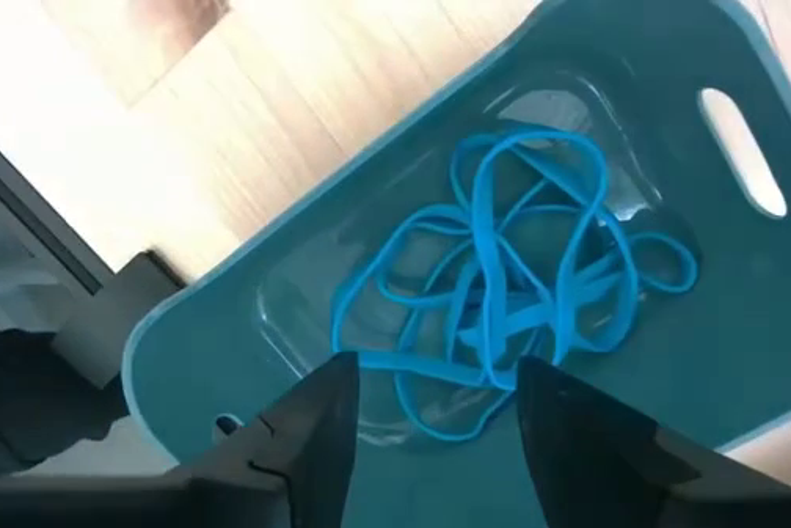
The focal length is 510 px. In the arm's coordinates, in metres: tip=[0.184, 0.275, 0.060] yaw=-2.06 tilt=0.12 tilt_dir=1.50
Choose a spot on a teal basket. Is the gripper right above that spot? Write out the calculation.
Teal basket: pixel (739, 351)
Spot straight below the gripper: (448, 270)
Offset right in the picture ≈ 0.073 m
Offset up in the picture ≈ -0.004 m
Picture right, in the arm's axes = (cos(yaw), sin(yaw)) = (cos(-2.06), sin(-2.06)) = (-0.470, -0.883)
Picture up, in the arm's axes = (-sin(yaw), cos(yaw)) = (0.883, -0.470)
Move = offset right × picture right + offset up × picture up = 0.073 × (-0.470, -0.883) + (-0.004) × (0.883, -0.470) = (-0.038, -0.063) m
Goal = tip + move = (0.184, 0.275) + (-0.038, -0.063) = (0.146, 0.212) m
Length of the move = √((-0.038)² + (-0.063)²) = 0.074 m
Lined up (within 0.02 m)? 0.074 ≥ 0.02, so no
